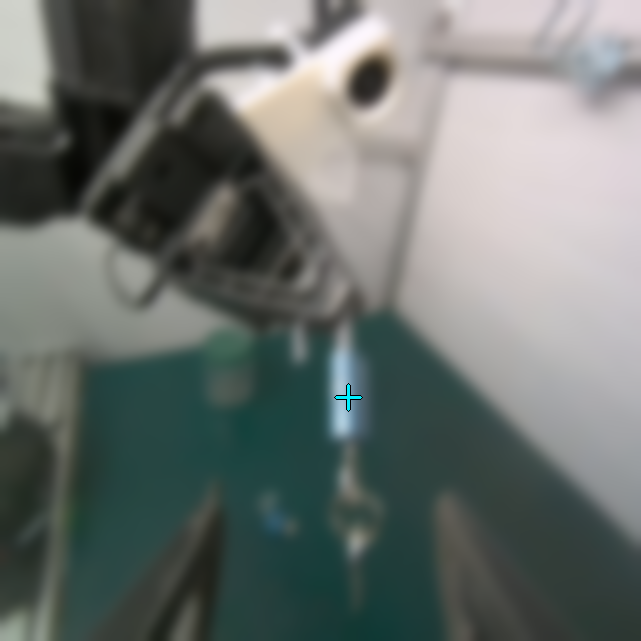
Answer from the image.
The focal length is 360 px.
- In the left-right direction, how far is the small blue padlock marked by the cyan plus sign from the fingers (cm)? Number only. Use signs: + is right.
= +0.6
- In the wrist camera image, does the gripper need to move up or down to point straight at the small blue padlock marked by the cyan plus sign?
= up
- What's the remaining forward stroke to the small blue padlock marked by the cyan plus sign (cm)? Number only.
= 2.1
